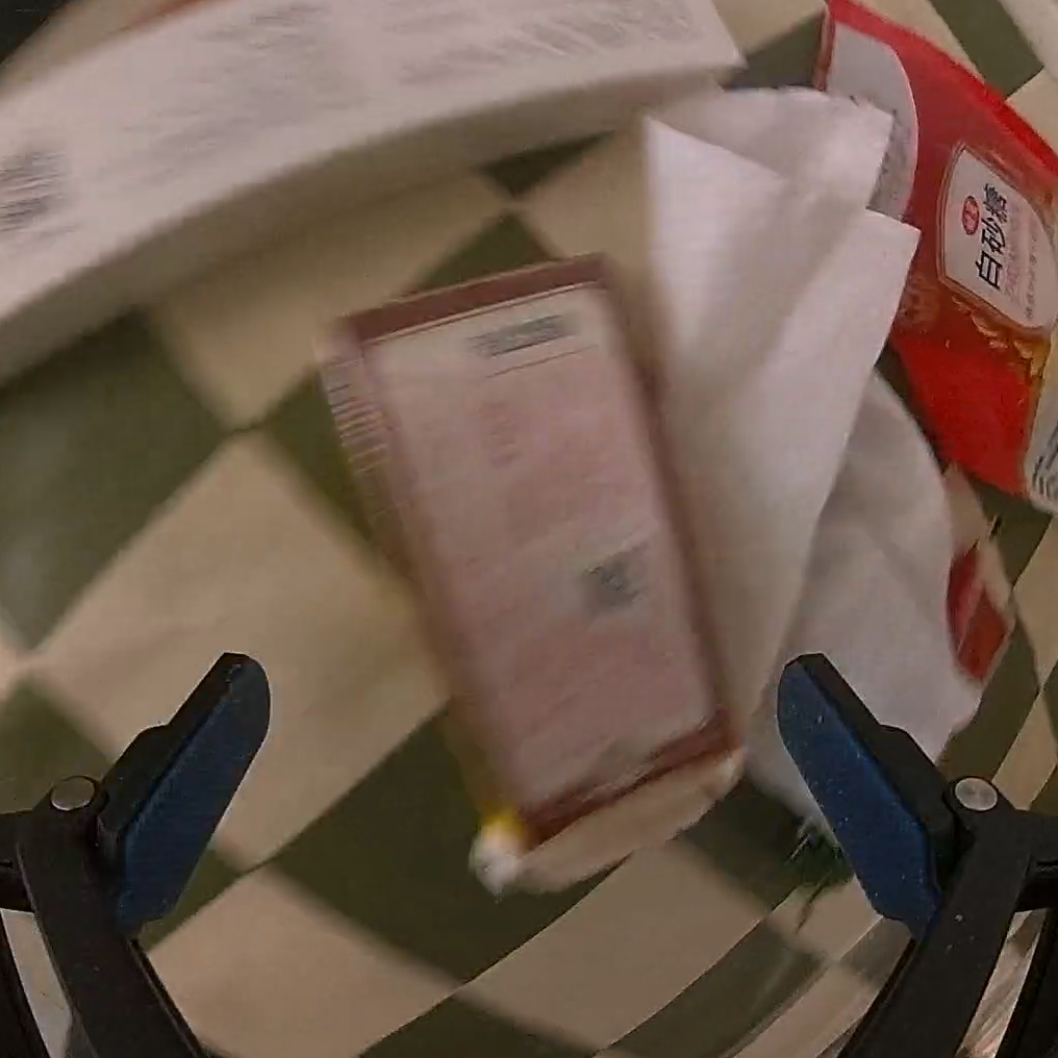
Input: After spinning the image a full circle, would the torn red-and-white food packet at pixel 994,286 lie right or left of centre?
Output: right
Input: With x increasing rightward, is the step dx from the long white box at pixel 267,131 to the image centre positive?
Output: yes
